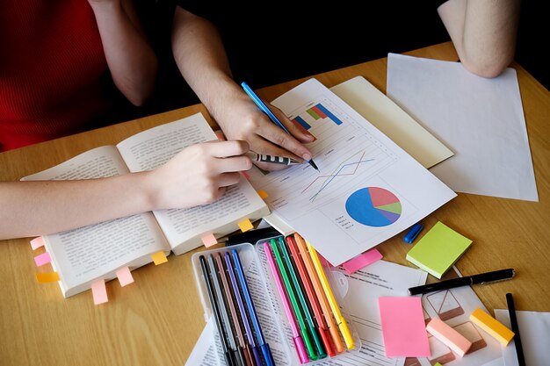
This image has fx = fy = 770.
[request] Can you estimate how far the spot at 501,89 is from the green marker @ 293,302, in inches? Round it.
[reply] approximately 22 in
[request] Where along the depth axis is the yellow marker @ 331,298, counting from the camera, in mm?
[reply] approximately 997 mm
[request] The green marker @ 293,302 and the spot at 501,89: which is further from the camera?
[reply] the spot at 501,89
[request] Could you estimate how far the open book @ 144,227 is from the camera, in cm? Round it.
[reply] approximately 105 cm
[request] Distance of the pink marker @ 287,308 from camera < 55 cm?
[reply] nope
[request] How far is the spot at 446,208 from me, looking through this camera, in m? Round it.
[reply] approximately 1.10 m
